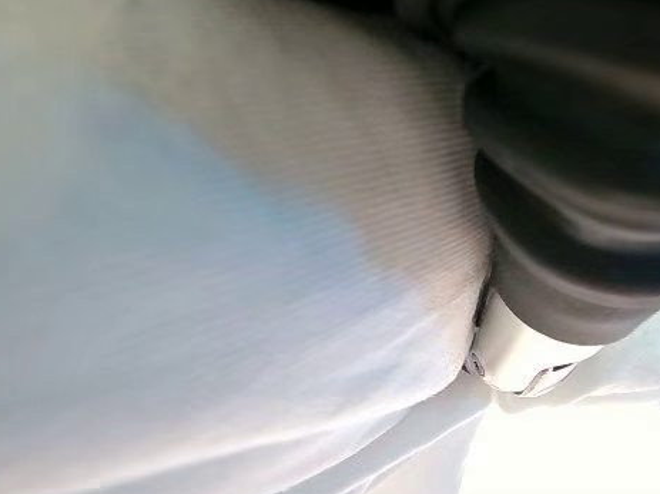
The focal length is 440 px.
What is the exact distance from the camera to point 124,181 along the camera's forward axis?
91 mm

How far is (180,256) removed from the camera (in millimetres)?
95

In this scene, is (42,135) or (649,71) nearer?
(649,71)

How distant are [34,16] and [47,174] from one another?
0.03 meters

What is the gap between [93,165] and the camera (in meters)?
0.09

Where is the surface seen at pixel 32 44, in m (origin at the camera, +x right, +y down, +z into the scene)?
(-0.051, -0.034, 0.089)

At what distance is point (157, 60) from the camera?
9.5 cm

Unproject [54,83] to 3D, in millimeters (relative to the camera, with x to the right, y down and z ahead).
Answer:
(-47, -28, 89)

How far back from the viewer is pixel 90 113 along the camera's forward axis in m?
0.09

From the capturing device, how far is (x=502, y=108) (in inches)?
2.62

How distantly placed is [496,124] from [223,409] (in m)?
0.08

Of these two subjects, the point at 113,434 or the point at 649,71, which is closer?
the point at 649,71

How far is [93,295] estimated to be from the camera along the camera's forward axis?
0.09 metres

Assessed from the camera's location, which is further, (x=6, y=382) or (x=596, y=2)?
(x=6, y=382)

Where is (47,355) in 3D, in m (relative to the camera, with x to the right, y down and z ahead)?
(-0.053, 0.021, 0.089)

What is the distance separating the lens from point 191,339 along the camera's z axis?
0.10 meters

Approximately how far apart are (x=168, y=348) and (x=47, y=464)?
34 millimetres

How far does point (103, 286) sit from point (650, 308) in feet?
0.35

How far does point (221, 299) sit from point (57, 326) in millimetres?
29

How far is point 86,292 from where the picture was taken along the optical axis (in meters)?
0.09
